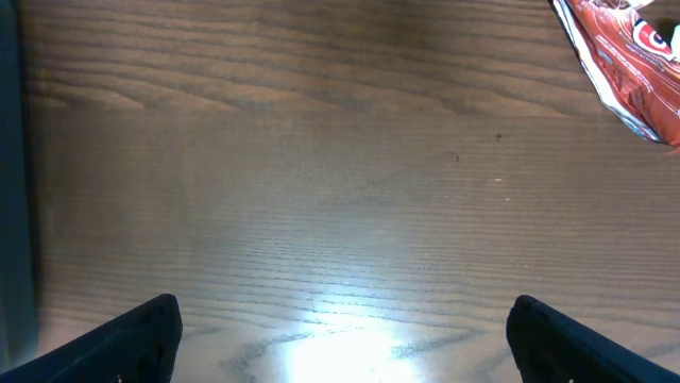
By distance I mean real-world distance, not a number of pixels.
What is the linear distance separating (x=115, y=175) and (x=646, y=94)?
423 millimetres

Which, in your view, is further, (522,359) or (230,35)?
(230,35)

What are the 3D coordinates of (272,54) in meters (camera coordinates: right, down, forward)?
(-0.056, -0.109, 0.274)

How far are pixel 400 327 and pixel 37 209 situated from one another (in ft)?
1.038

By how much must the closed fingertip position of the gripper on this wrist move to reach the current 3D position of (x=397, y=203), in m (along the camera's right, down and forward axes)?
(0.045, -0.024, 0.187)

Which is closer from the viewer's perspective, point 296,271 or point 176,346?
point 176,346

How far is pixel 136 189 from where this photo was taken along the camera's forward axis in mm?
281

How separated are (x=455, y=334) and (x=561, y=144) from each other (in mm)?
180

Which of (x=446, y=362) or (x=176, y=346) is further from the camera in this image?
(x=446, y=362)

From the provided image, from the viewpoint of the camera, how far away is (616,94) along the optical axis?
0.891 feet

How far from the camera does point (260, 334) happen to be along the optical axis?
0.951 feet

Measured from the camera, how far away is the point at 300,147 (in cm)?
27.9

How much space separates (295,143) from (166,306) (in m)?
0.202

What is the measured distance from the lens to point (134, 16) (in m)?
0.271

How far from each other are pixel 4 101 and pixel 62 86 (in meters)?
0.037

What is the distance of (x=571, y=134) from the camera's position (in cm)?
27.9

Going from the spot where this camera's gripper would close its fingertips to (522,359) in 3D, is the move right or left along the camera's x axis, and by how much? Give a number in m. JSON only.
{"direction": "right", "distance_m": 0.047}

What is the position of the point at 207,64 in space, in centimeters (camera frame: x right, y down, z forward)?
(-10.8, -10.2, 27.4)

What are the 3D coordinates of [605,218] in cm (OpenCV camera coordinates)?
(21.7, 2.2, 28.3)

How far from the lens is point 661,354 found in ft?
0.951

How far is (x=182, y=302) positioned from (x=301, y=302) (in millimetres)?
100

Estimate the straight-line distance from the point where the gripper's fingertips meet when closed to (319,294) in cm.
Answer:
20.0

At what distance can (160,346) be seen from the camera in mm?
86

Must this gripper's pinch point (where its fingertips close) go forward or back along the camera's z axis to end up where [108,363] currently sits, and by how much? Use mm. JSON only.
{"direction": "back", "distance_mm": 27}

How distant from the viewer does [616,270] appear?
11.25 inches
